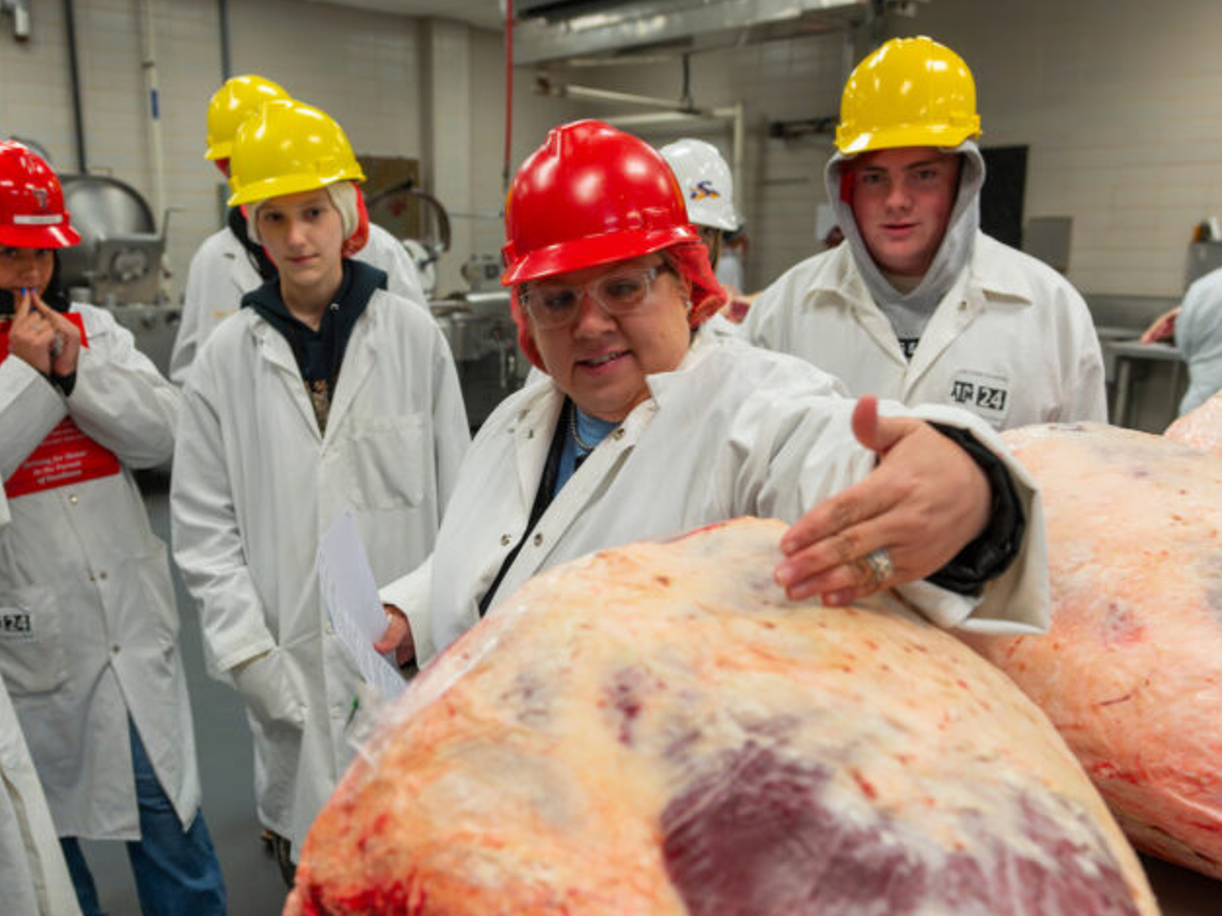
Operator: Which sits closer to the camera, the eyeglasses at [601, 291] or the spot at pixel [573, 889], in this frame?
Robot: Of the eyeglasses at [601, 291] and the spot at pixel [573, 889], the one in front from the camera's view is the spot at pixel [573, 889].
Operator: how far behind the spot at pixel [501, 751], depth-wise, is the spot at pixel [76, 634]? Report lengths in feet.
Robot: The difference in camera distance, the spot at pixel [76, 634] minus the spot at pixel [501, 751], is 4.9ft.
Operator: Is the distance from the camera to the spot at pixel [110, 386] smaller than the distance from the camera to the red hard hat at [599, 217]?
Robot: No
